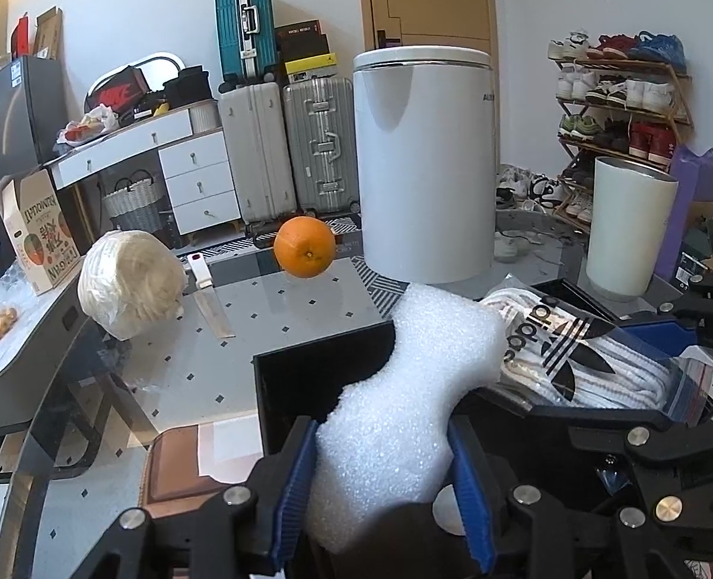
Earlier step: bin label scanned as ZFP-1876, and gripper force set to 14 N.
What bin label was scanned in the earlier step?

ZFP-1876

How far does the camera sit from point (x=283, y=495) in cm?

7.4

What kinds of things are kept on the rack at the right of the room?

Pairs of shoes

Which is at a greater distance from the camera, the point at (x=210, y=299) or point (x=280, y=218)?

point (x=280, y=218)

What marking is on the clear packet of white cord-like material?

It has a black Adidas name and striped logo.

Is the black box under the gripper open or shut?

Open

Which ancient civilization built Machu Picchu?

The Inca

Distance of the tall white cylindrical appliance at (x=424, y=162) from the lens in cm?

29.7

